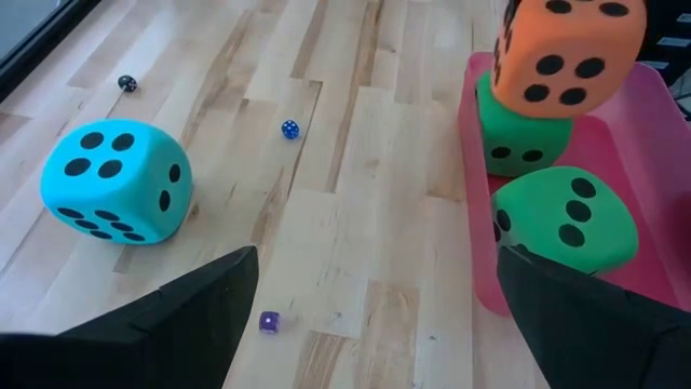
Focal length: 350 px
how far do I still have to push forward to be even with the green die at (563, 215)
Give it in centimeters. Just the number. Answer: 12.3
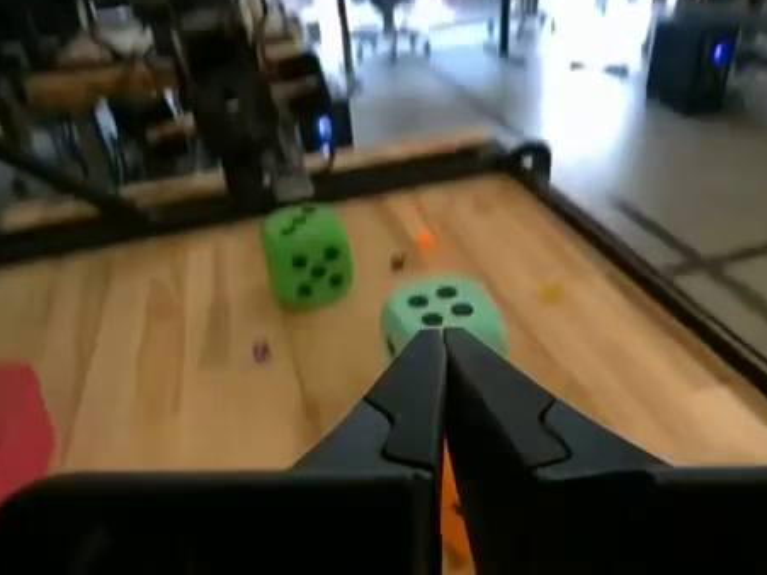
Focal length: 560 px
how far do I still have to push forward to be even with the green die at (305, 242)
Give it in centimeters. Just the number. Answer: 40.8
